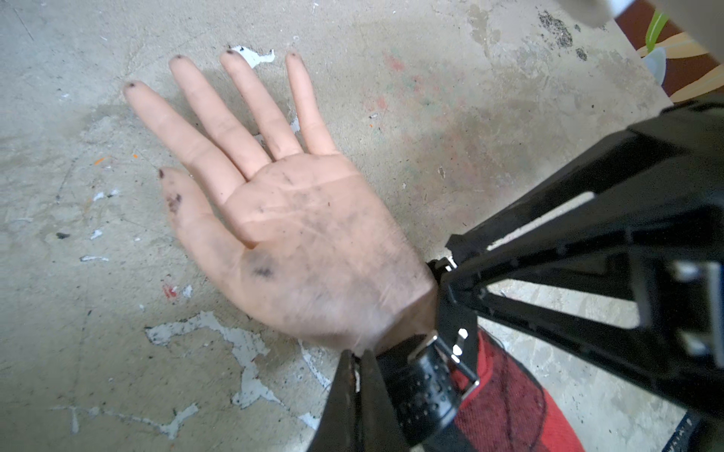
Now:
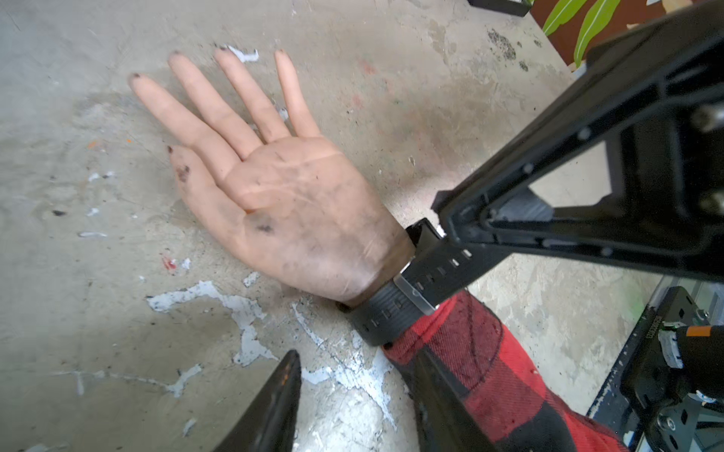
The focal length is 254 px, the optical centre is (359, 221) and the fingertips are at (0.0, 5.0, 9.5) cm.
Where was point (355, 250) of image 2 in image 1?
[370, 298]
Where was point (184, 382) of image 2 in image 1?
[180, 423]
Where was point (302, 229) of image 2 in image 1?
[307, 272]
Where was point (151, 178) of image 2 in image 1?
[156, 196]
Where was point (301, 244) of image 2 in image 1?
[305, 291]
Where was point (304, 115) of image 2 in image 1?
[317, 128]
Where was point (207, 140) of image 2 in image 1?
[207, 158]
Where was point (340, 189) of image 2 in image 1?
[355, 219]
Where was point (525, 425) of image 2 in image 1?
out of view
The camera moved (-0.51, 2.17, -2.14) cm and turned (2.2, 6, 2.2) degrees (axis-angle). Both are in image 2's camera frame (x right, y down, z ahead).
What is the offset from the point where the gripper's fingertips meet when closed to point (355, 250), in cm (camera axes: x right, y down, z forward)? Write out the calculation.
Match in image 1: (370, 298)
Lens distortion: small
With the camera's turn undone = (370, 298) rotated by (-2.2, -6, -2.2) degrees = (347, 309)
Parallax in y = 309 - 250 = 59 px
Pixels from centre = 309 - 221 = 88 px
Depth = (focal length · move down - pixels from centre · move ahead) / parallax = (254 · 2.17 - 88 · (-2.14)) / 59 = (551.18 - (-188.32)) / 59 = 739.5 / 59 = 12.5 cm
Right of the camera = (x - centre x) · depth / focal length = (355 - 359) · 12.5 / 254 = -0.2 cm
Down from the camera = (y - centre y) · depth / focal length = (250 - 221) · 12.5 / 254 = 1.4 cm
From the fingertips = (right, down, depth) - fingertips = (-0.2, 1.4, 12.5) - (0.0, 5.0, 9.5) = (-0.2, -3.6, 3.0) cm
Between the fingers? no
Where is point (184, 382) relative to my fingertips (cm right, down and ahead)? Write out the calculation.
Match in image 1: (180, 423)
Lens distortion: small
With the camera's turn undone = (180, 423) rotated by (-2.2, -6, -2.2) degrees = (139, 466)
Parallax in y = 466 - 382 = 84 px
Pixels from centre = 466 - 221 = 245 px
Depth = (focal length · move down - pixels from centre · move ahead) / parallax = (254 · 2.17 - 245 · (-2.14)) / 84 = (551.18 - (-524.3)) / 84 = 1075.48 / 84 = 12.8 cm
Right of the camera ≈ -8.8 cm
Down from the camera ≈ 7.6 cm
From the fingertips = (right, down, depth) - fingertips = (-8.8, 7.6, 12.8) - (0.0, 5.0, 9.5) = (-8.8, 2.6, 3.3) cm
Between the fingers? no
